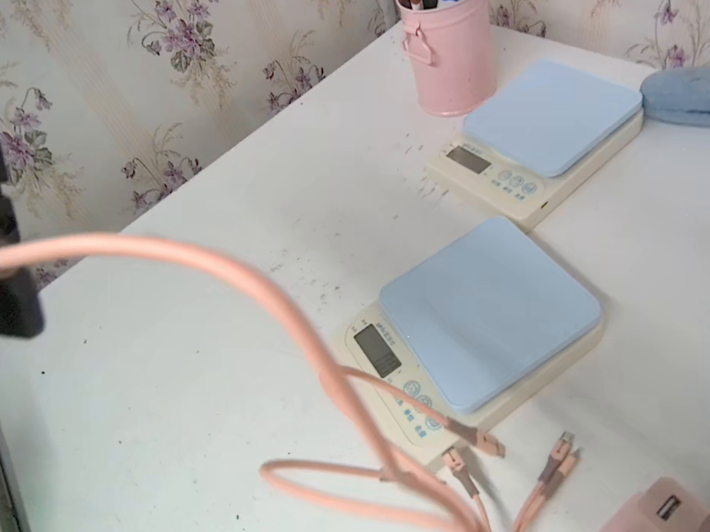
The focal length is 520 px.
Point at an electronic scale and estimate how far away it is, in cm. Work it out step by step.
Location: (559, 121)
Endpoints: (470, 198), (603, 79)
Span in pixels = sqrt((603 - 470)**2 + (198 - 79)**2) = 178 px
Actual span ~ 17.3 cm
Depth = focal length * actual span / span in pixels = 520 * 17.3 / 178 = 50.5 cm
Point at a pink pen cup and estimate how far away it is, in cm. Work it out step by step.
Location: (447, 34)
Endpoints: (445, 7), (458, 115)
Span in pixels = sqrt((458 - 445)**2 + (115 - 7)**2) = 109 px
Actual span ~ 10.7 cm
Depth = focal length * actual span / span in pixels = 520 * 10.7 / 109 = 51.0 cm
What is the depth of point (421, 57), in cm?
54.3
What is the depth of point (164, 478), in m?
0.41
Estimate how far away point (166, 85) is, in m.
0.65
